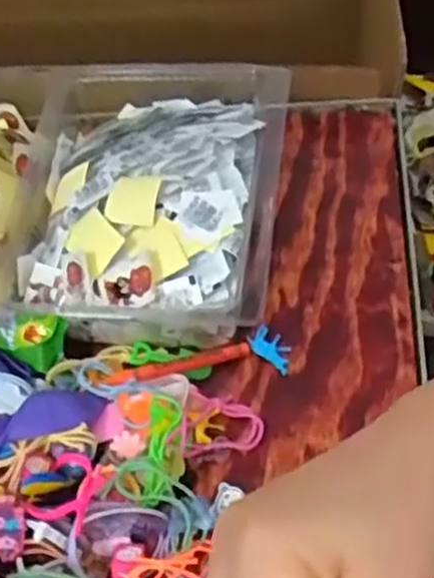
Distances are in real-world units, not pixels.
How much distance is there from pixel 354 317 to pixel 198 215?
11.2 cm

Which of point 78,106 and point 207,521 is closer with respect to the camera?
point 207,521

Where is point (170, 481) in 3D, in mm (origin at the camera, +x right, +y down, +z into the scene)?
(-24, 101, 402)

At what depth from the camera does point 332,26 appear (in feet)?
2.854

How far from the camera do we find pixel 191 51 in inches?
36.68

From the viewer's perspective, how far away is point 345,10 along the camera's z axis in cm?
84.8

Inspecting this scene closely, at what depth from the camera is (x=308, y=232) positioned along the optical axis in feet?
1.682

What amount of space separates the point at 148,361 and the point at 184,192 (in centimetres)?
10.4

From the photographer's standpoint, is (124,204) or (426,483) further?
(124,204)

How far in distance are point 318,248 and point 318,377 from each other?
0.091m

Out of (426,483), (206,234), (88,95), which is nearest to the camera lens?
(426,483)

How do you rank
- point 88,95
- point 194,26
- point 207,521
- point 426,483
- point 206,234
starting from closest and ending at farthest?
point 426,483 < point 207,521 < point 206,234 < point 88,95 < point 194,26

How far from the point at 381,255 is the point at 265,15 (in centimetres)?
47.2

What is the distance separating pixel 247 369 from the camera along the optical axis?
18.27 inches

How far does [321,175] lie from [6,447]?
10.95 inches

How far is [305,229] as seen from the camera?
0.515m

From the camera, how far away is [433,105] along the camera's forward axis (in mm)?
806

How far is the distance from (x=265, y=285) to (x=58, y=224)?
135 millimetres

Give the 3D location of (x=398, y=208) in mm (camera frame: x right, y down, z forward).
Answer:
(121, -53, 517)

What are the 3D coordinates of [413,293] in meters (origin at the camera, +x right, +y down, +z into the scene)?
(0.123, 0.003, 0.483)

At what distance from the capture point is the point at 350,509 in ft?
0.833

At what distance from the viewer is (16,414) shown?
409mm

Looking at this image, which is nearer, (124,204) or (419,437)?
(419,437)
